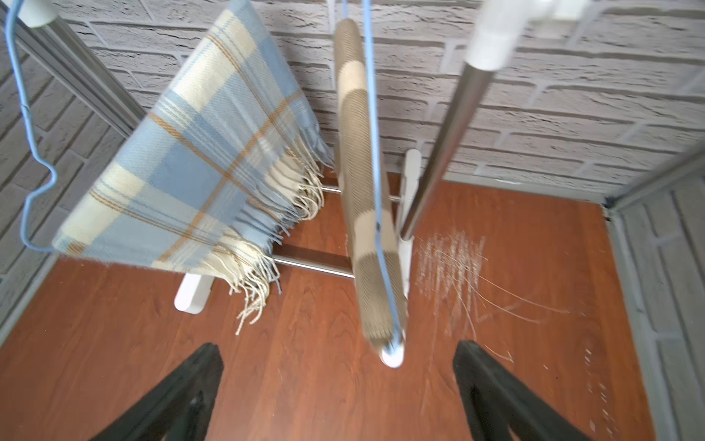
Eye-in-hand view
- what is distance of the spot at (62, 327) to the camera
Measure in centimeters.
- around 48.0 cm
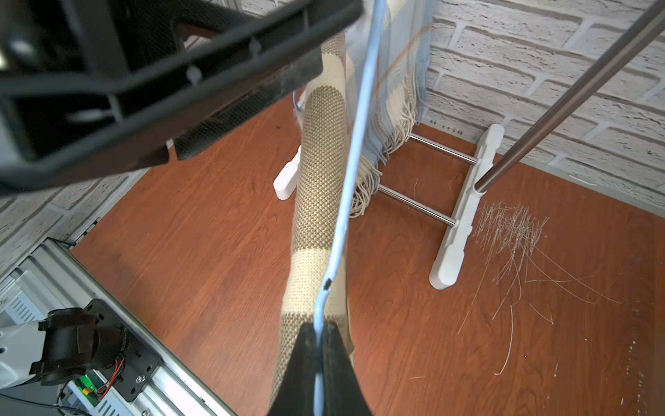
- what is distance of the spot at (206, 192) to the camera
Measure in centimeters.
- around 57.7 cm
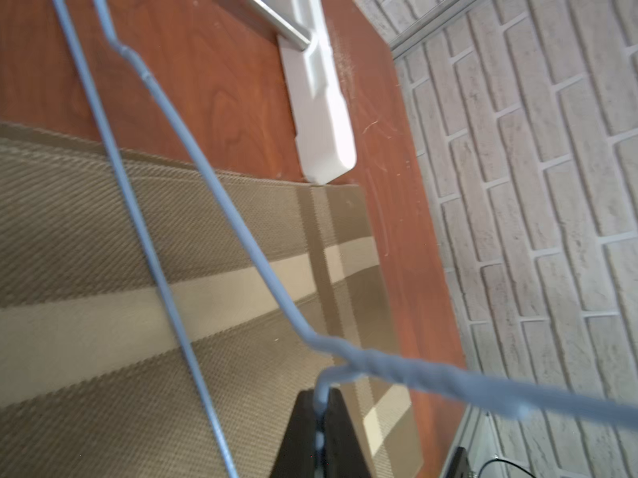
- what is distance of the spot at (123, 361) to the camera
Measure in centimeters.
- around 12.0 cm
